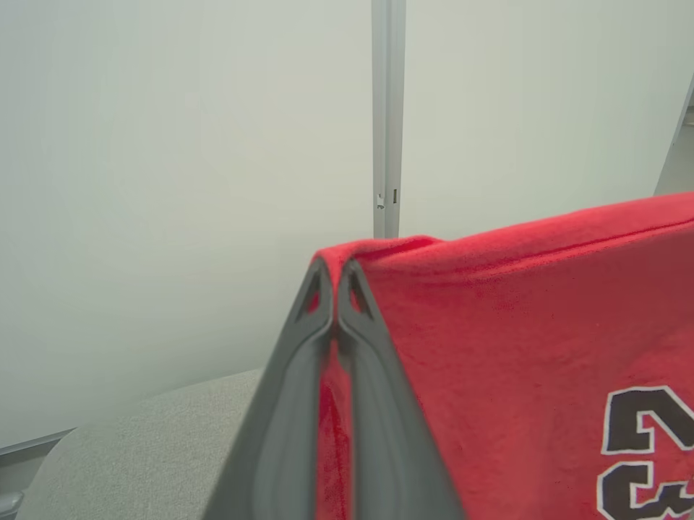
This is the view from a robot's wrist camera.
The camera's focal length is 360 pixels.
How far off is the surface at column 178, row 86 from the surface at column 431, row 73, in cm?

around 42.3cm

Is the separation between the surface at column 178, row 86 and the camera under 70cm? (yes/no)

yes

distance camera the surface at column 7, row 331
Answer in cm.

around 56.5cm

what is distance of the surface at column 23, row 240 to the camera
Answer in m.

around 0.500m

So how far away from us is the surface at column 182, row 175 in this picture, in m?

around 0.546m

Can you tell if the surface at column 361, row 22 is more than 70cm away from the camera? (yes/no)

no

